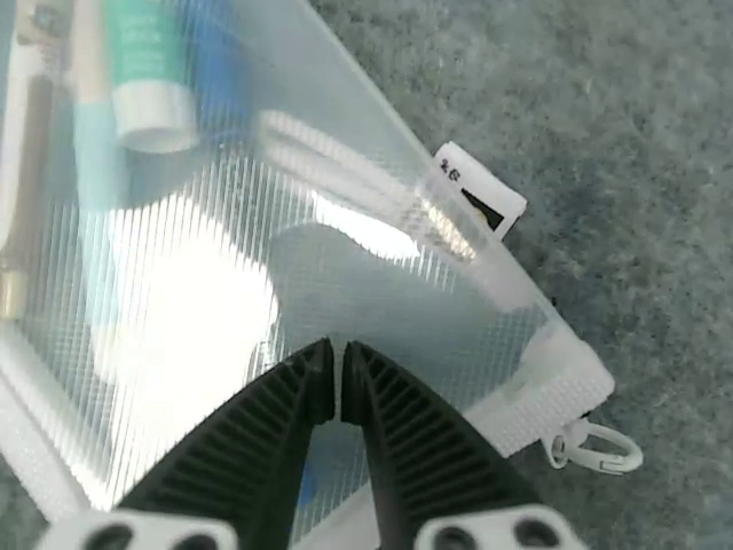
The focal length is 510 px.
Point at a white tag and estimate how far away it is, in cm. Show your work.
Location: (481, 196)
Opposite edges: (440, 147), (514, 222)
Apparent size = sqrt((514 - 440)^2 + (222 - 147)^2) = 105 px
Real size: about 3.3 cm
Depth = focal length * real size / apparent size = 510 * 3.3 / 105 = 16.0 cm
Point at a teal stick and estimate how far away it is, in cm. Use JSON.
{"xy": [143, 57], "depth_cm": 13.6}
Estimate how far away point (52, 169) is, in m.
0.149
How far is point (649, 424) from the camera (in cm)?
16.0
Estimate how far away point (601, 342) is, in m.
0.161
